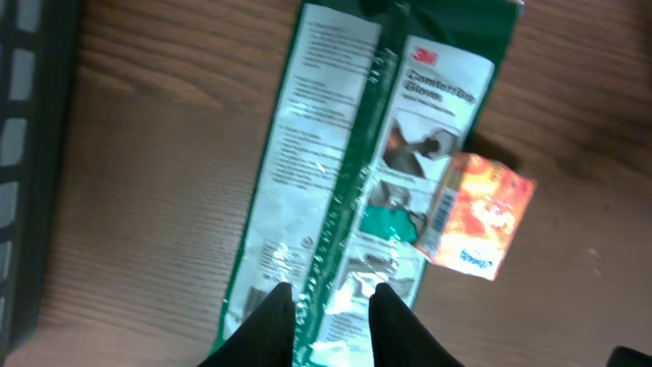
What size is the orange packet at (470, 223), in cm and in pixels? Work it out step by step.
Physical size: about 7.5 cm
Endpoints: (450, 269), (498, 162)
Size in pixels = sqrt((498 - 450)^2 + (269 - 162)^2) = 117 px
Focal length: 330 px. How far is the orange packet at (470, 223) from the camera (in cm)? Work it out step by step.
Distance = focal length * physical size / size in pixels = 330 * 7.5 / 117 = 21.2 cm
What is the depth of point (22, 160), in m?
0.186
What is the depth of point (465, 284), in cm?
25.2
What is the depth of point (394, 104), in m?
0.213
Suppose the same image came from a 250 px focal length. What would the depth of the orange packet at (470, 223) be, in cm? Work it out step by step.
Distance = focal length * physical size / size in pixels = 250 * 7.5 / 117 = 16.0 cm
